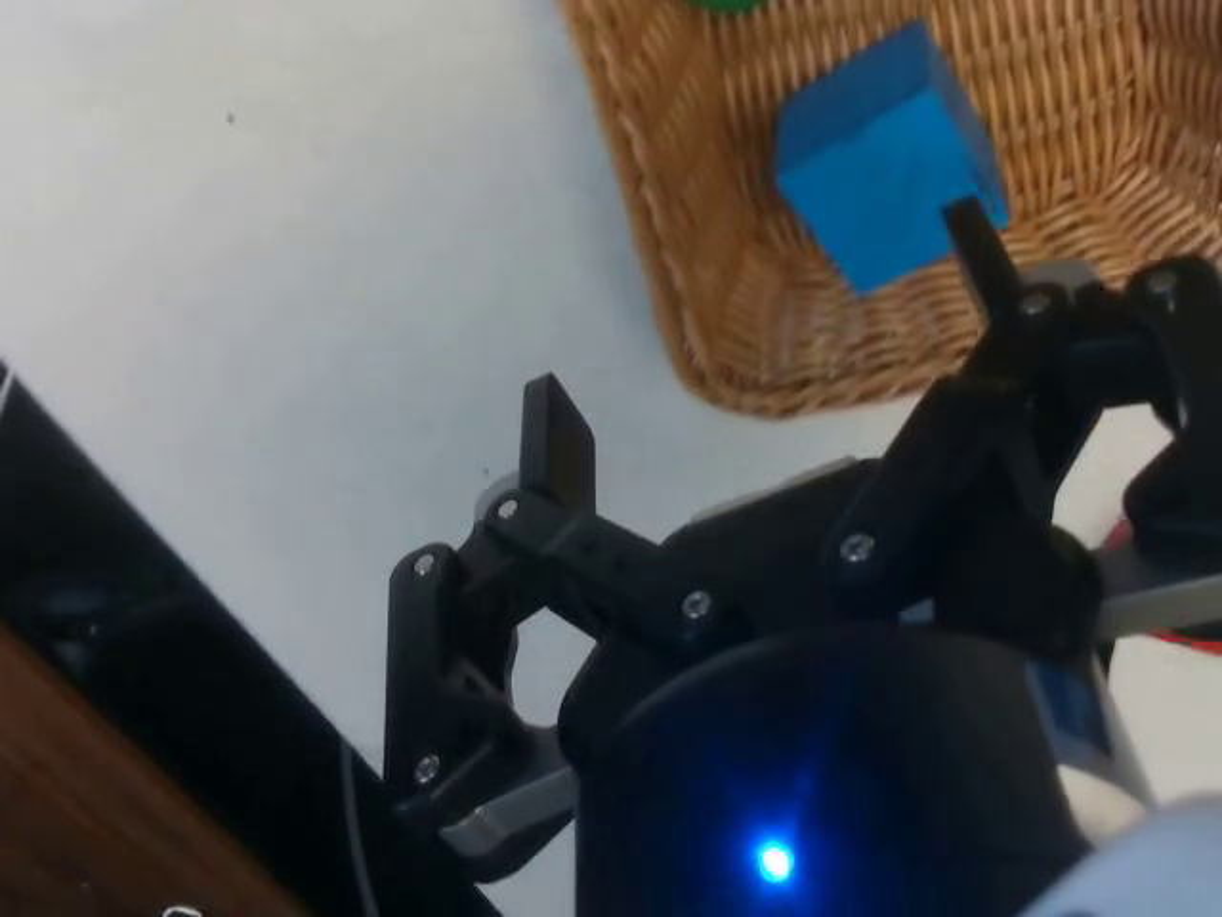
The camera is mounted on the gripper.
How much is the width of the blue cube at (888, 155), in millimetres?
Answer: 60 millimetres
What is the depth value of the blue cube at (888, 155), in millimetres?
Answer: 326 millimetres
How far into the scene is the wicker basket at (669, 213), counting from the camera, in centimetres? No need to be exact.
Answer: 35 centimetres
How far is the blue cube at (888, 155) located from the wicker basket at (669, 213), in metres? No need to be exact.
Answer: 0.07 metres
